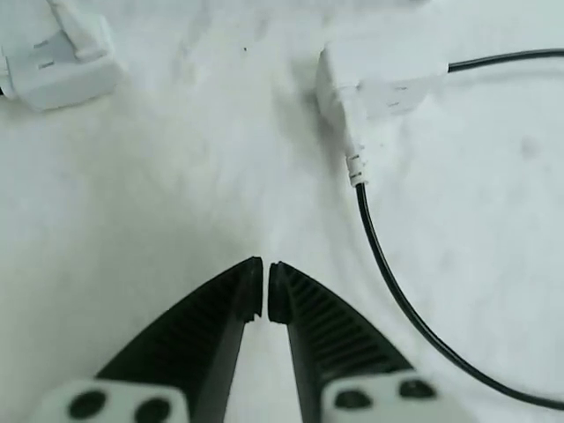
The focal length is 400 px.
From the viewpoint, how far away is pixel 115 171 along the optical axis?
18.8 centimetres

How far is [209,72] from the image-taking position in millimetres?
198

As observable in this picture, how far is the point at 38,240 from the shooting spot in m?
0.181

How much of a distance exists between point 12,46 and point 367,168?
177mm

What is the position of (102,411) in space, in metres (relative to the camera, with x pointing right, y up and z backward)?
(-0.030, -0.036, -0.070)

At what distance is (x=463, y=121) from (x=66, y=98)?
0.188m

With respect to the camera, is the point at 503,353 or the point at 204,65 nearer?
the point at 503,353

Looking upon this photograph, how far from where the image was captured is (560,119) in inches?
7.14

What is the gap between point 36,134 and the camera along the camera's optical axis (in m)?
0.194

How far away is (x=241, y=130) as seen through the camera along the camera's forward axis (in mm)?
190

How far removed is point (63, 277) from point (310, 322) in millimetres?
127

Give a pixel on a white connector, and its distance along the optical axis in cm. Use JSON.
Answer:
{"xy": [374, 84], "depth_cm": 17.3}

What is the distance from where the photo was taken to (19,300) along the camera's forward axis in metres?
0.175

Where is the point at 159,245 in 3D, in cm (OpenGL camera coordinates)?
(-5.2, -1.8, -17.9)

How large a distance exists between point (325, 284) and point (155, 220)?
0.266 feet

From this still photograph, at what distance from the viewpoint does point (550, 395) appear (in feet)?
0.520
